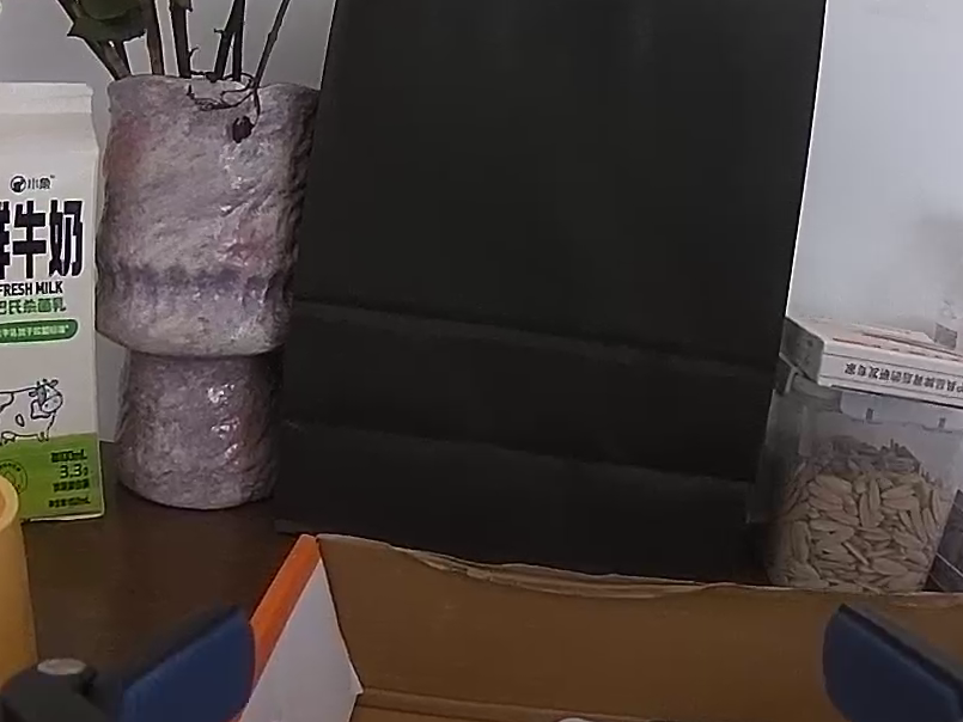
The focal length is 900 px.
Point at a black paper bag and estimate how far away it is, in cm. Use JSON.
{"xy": [555, 184], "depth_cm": 43.9}
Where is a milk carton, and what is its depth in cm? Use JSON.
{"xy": [30, 135], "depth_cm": 38.7}
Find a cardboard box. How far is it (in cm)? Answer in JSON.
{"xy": [409, 675], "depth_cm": 32.6}
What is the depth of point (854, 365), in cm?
39.1
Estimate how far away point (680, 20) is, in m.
0.418
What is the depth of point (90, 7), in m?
0.404
